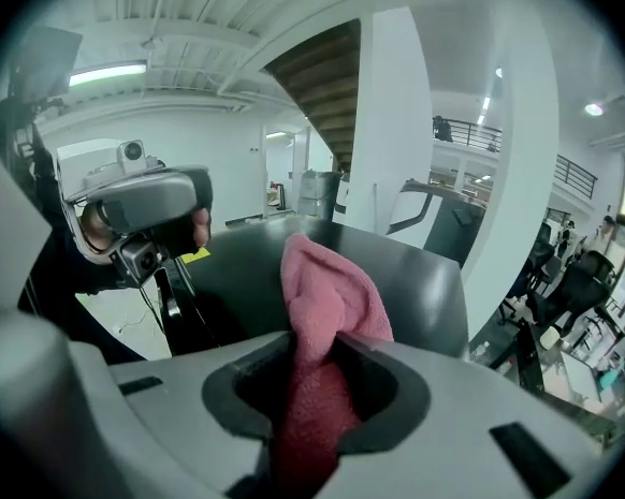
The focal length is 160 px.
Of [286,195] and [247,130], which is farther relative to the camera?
[286,195]

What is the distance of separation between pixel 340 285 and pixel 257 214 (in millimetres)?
3944

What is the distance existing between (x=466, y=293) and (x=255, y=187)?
3.836 meters

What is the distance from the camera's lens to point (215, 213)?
299.8cm

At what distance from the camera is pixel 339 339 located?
90mm

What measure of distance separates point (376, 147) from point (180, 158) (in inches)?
119.17

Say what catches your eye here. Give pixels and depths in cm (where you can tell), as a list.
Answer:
- cloth (324, 305): 10.1 cm
- fridge (430, 294)

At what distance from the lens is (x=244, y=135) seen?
9.086 ft

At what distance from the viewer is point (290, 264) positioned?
4.58 inches

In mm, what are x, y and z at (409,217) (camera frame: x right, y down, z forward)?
(762, -258, 1149)

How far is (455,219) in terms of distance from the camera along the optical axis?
2.917 ft

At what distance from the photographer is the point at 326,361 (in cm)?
8.8

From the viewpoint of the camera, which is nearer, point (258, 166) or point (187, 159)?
point (187, 159)

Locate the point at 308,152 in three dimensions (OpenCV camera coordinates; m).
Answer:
(-0.088, -2.059, 3.176)

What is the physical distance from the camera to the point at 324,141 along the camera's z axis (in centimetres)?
260.4

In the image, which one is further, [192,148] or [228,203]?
[228,203]

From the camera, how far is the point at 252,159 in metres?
3.121

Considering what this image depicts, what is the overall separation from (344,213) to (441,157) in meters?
5.526
